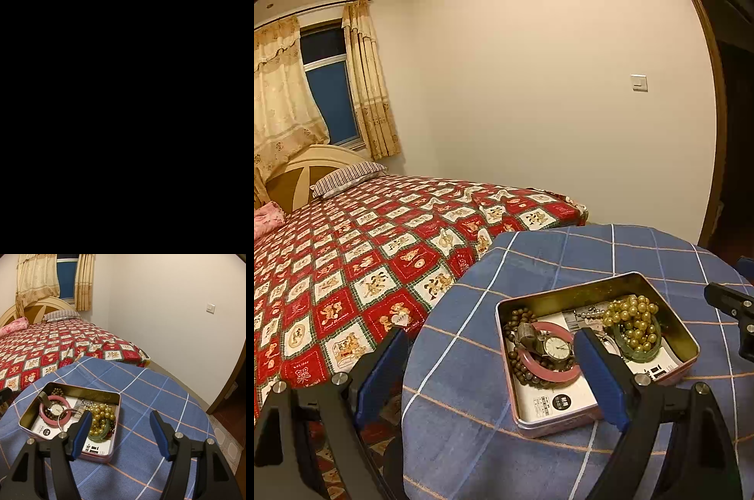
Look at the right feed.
[request] Compare the depth of the open metal tin at pixel (676, 331) and the round worktop at pixel (564, 250); which is closer to the camera?
[reply] the open metal tin
[request] Depth of the point at (397, 194) from the viewer?
[reply] 969 mm
[request] How much more depth does the point at (474, 242) have than the wristwatch at pixel (555, 346)?
[reply] 244 mm
[request] How far into the scene is the point at (359, 219), counting from the camera?
[reply] 769 mm
